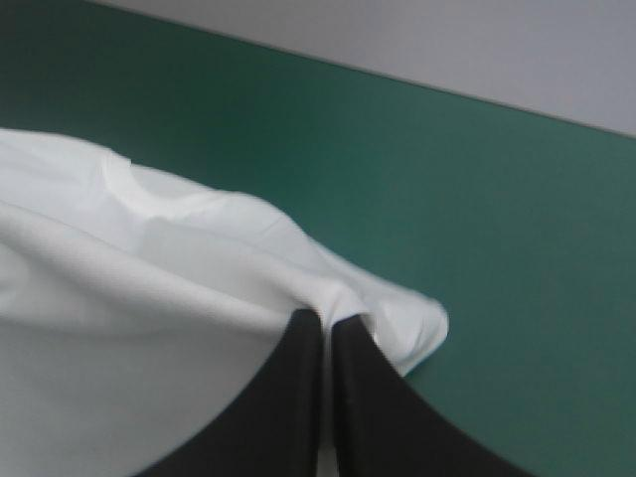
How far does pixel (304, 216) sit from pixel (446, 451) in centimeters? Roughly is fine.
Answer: 39 cm
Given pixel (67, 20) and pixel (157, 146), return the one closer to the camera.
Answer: Pixel (157, 146)
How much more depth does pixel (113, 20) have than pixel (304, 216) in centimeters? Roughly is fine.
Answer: 13 cm
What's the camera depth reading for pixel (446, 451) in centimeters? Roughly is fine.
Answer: 6 cm
